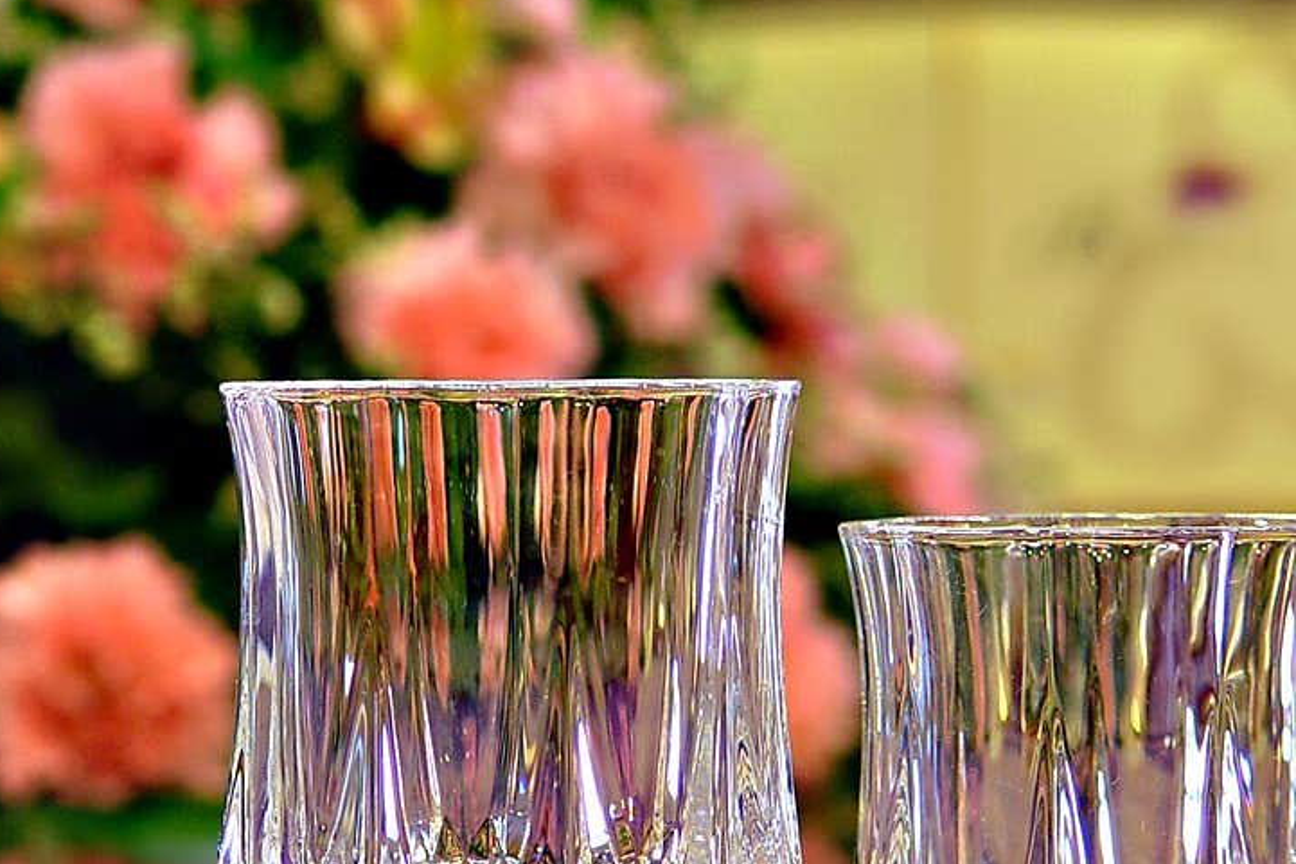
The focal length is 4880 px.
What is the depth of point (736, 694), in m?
0.665
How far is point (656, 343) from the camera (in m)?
1.092
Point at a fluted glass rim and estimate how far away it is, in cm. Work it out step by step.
Pixel: (511, 385)
Opposite edges: (220, 390), (800, 385)
Apparent size = √((800 - 220)² + (390 - 385)²) = 580 px
Physical size ≈ 7.8 cm
Distance from the camera = focal length × physical size / apparent size = 4880 × 7.8 / 580 = 65.6 cm
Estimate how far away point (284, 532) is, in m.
0.669
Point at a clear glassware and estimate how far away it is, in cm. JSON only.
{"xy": [513, 794], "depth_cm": 65.3}
